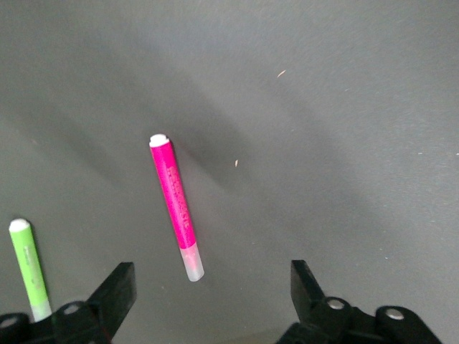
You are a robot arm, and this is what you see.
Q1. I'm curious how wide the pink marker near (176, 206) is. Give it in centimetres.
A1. It measures about 1.6 cm.

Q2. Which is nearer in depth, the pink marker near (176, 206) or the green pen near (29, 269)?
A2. The pink marker sits closer.

